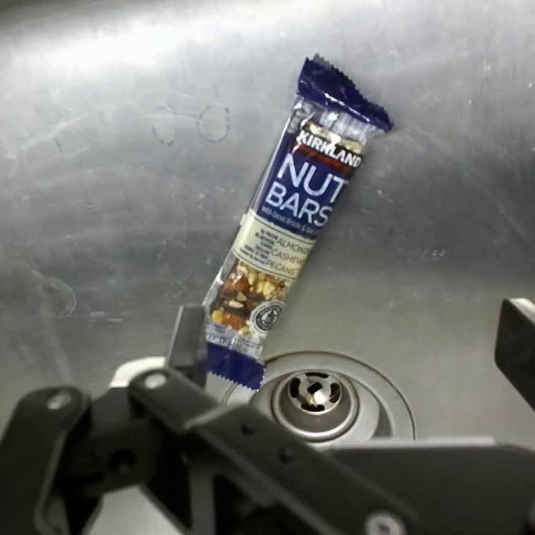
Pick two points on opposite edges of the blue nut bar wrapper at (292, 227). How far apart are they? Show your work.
Real size ≈ 15.9 cm
Edge pixels: (228, 379), (353, 83)
Size in pixels = √((353 - 228)² + (379 - 83)²) = 321 px
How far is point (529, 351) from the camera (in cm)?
14.0
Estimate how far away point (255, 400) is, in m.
0.340
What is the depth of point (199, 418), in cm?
9.5
